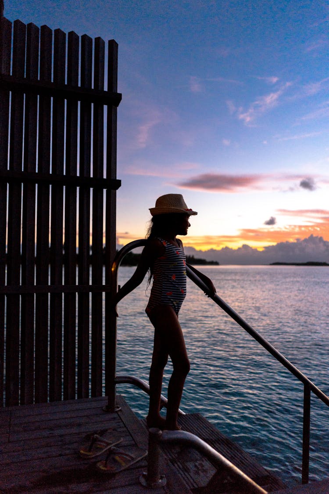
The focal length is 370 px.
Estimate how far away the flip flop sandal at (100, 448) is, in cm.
243.6
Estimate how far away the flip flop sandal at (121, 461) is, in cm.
227.9
